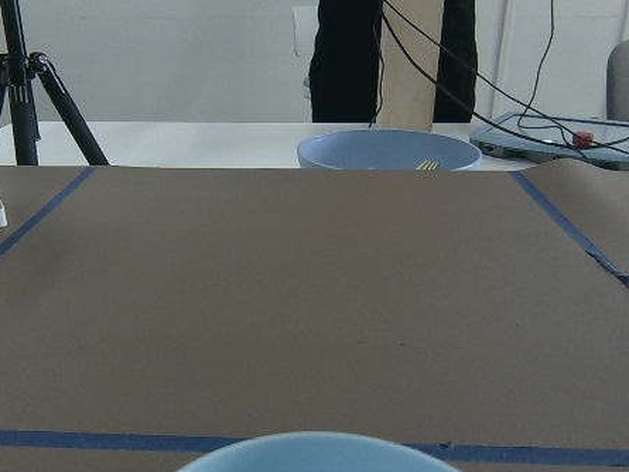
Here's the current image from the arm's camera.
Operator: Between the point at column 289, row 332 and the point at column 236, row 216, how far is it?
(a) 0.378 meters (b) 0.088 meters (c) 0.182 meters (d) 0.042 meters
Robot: (c) 0.182 meters
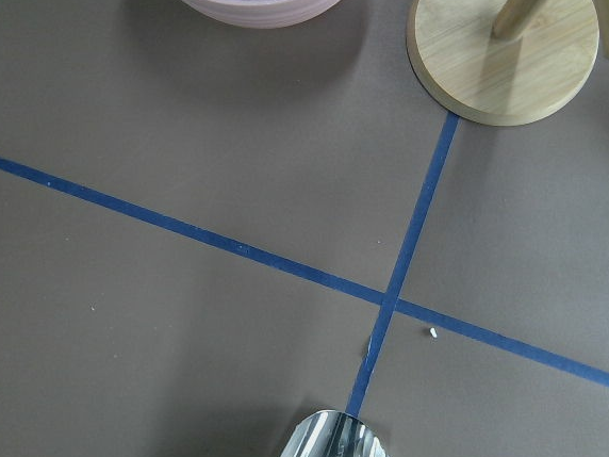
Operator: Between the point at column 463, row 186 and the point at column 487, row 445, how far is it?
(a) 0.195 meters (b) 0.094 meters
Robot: (a) 0.195 meters
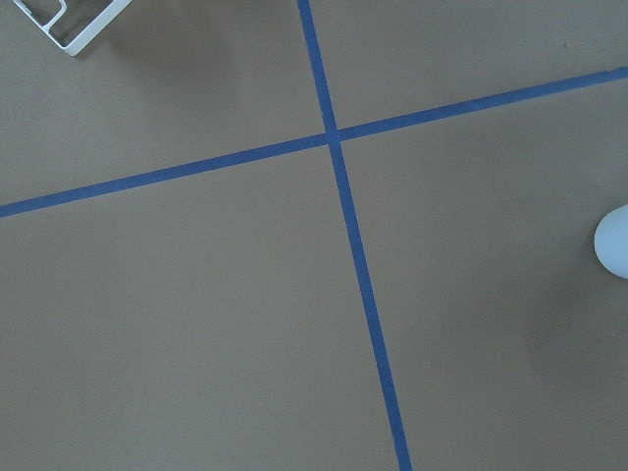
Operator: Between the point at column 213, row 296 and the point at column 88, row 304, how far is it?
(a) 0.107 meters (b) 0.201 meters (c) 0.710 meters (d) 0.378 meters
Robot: (a) 0.107 meters
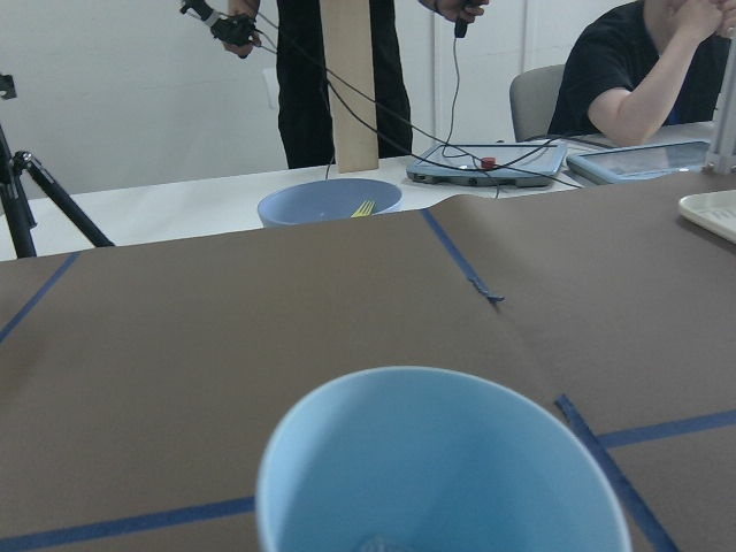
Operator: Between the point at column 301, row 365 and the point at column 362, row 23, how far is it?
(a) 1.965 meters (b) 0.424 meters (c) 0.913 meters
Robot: (c) 0.913 meters
